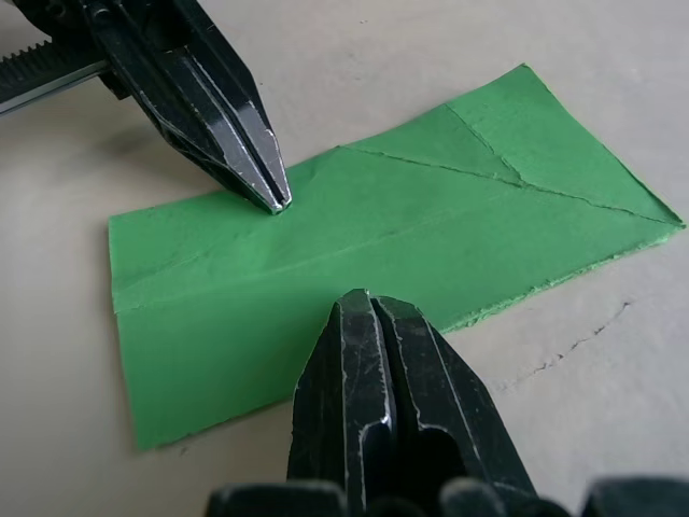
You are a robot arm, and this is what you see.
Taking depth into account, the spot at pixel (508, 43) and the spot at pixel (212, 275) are 14.4 centimetres apart.
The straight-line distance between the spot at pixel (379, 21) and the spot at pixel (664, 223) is 14.0 centimetres.
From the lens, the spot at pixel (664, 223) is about 11.2 centimetres away.
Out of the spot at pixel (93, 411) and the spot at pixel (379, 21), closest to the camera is the spot at pixel (93, 411).
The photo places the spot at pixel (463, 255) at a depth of 11.2 centimetres.
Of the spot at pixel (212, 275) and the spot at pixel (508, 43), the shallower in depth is the spot at pixel (212, 275).
